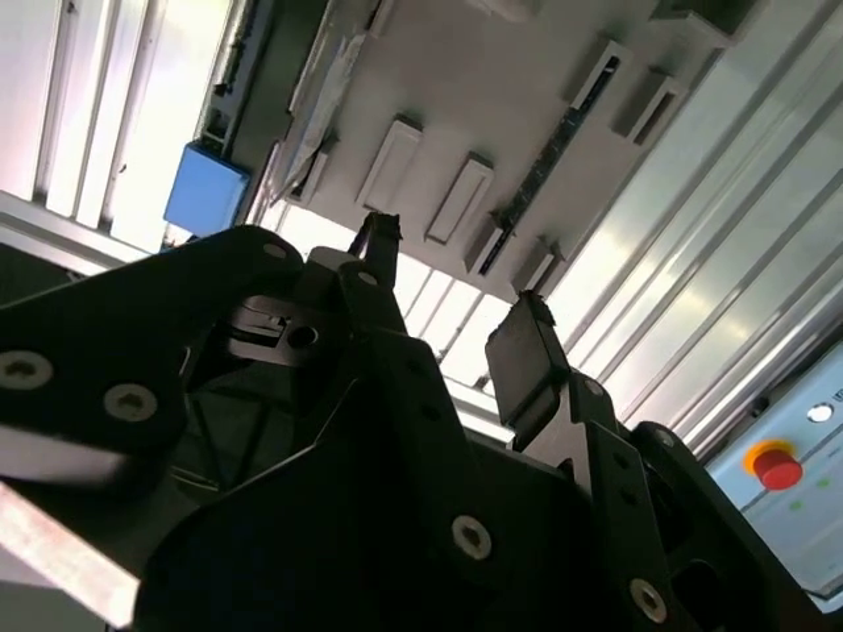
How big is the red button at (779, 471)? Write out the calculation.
True span ≈ 2.8 cm
Edge pixels: (769, 451), (787, 487)
Span in pixels = sqrt((787 - 769)^2 + (487 - 451)^2) = 40 px
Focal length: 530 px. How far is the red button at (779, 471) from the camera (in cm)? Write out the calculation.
Depth = focal length * true span / span in pixels = 530 * 2.8 / 40 = 37.1 cm
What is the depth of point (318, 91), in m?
0.180
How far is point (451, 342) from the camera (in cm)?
38.2
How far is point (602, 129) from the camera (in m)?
0.300
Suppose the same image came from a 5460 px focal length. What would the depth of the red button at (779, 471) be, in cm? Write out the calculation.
Depth = focal length * true span / span in pixels = 5460 * 2.8 / 40 = 382.2 cm
